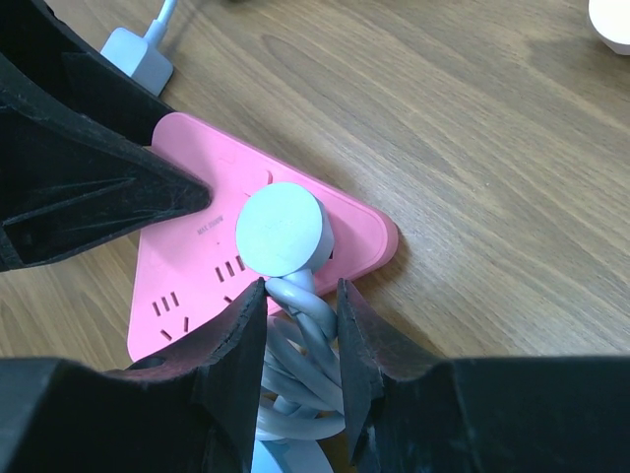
**Does nudging the pale blue adaptor on its left side, as the camera sees it, move it farther or closer, relative to the pale blue round plug?**
closer

**Would shifting the pale blue round plug a little to the right in the picture bring it closer to the pale blue adaptor there?**
no

**Suppose the photo is turned upside down. Does the pale blue adaptor end up nearer the top than the pale blue round plug?**
no

